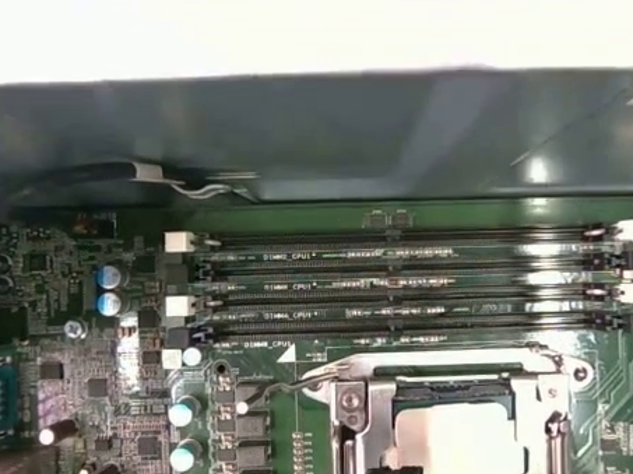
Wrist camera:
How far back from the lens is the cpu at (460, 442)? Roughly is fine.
About 18 centimeters
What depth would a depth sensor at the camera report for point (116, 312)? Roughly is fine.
About 19 centimeters
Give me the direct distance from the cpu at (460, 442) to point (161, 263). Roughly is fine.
About 12 centimeters
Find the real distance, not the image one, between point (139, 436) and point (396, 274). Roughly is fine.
About 11 centimeters
